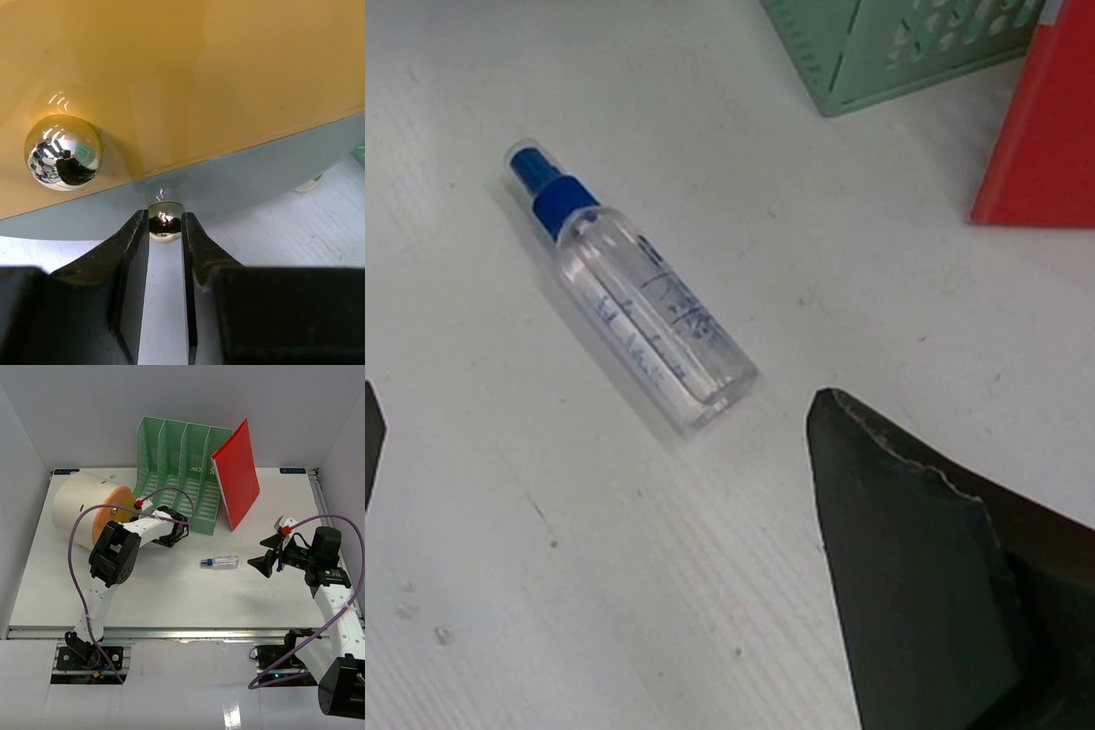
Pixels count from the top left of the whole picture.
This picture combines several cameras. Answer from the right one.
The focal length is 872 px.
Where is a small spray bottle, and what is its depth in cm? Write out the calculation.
Pixel: (631, 296)
Edge pixels: (512, 151), (726, 410)
Size in the image = √((726 - 512)² + (410 - 151)²) = 336 px
Actual size ≈ 13.2 cm
Distance = focal length × actual size / size in the image = 872 × 13.2 / 336 = 34.3 cm
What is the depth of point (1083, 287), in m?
0.34
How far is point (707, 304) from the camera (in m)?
0.34
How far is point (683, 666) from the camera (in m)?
0.29
